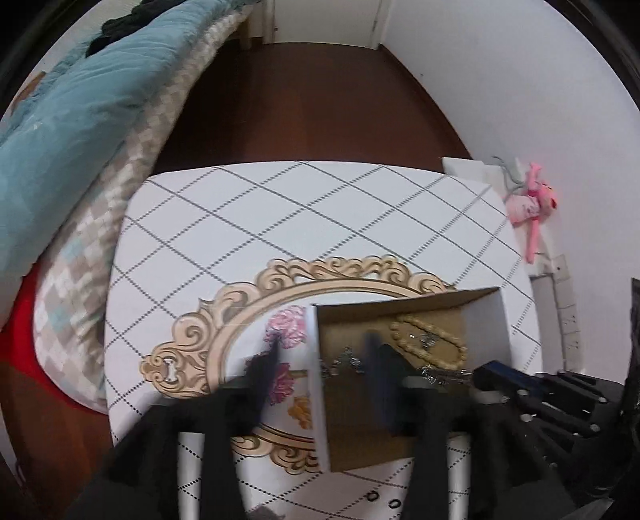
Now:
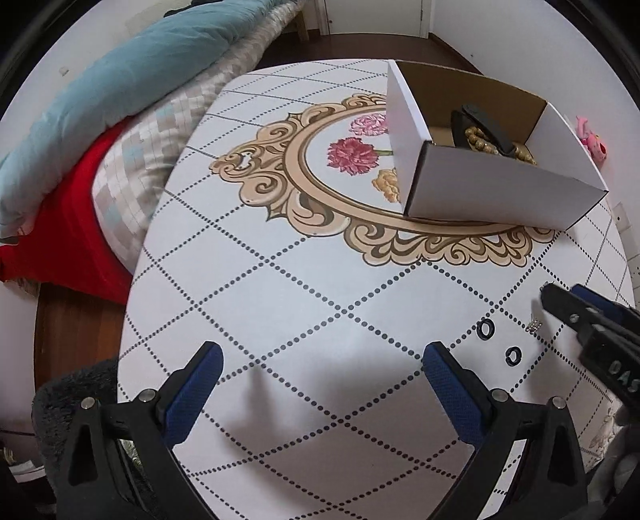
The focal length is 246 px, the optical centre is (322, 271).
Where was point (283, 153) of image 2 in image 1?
[205, 371]
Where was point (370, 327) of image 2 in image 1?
[295, 503]
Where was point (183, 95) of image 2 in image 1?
[88, 213]
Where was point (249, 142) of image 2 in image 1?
[168, 343]
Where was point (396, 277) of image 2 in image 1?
[309, 480]
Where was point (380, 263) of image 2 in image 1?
[298, 473]
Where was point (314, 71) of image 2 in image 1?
[229, 194]
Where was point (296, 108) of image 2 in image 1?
[206, 289]
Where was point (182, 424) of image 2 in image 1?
on the gripper
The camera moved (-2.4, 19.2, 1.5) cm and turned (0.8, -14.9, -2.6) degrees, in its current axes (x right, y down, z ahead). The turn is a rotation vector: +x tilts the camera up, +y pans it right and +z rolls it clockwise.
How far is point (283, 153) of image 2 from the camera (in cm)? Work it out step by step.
Same point in image 1: (205, 371)
Lens distortion: too large to triangulate
Estimated depth ≈ 19.6 cm
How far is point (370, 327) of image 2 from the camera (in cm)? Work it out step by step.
Same point in image 1: (295, 503)
Lens distortion: too large to triangulate
Estimated depth ≈ 14.0 cm
